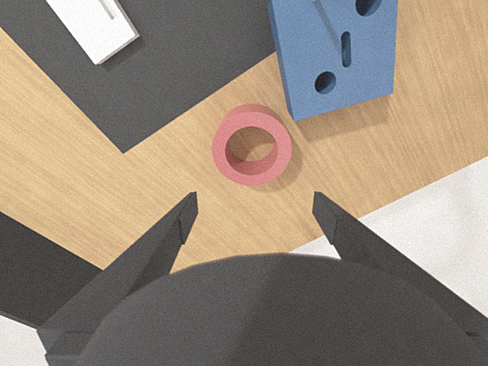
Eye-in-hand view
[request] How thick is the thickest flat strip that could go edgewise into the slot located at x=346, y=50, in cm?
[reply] About 1 centimetre
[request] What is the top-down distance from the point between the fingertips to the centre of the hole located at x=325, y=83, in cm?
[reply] About 10 centimetres
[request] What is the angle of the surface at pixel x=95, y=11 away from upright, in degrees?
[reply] About 90°
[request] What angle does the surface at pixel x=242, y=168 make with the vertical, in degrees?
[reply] About 1°
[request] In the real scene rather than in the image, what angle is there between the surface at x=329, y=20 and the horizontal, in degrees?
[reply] About 0°
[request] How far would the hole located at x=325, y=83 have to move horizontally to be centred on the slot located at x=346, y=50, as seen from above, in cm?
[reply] About 4 centimetres
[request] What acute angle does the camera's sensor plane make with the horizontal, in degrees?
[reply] About 32°
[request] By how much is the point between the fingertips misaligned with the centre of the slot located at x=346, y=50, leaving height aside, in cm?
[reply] About 13 centimetres
